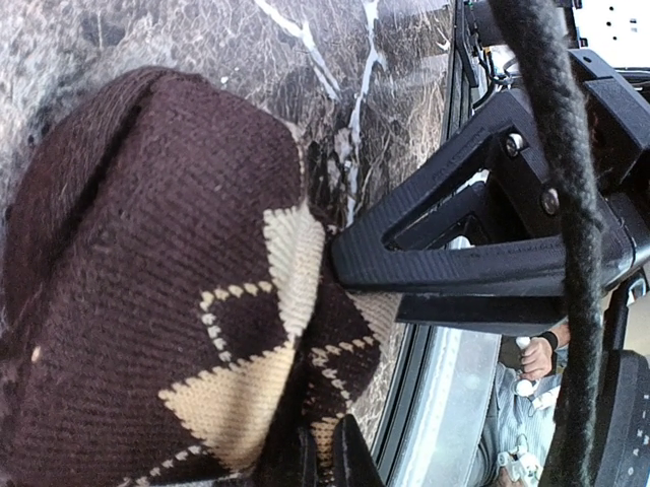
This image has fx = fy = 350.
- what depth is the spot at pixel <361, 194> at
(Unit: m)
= 0.138
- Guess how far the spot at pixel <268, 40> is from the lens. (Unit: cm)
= 9.2
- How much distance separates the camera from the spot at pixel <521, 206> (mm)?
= 95
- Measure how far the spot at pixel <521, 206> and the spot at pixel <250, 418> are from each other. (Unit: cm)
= 9.6
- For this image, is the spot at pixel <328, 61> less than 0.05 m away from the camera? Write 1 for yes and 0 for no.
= 0
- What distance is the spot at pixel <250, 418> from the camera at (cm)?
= 7.1
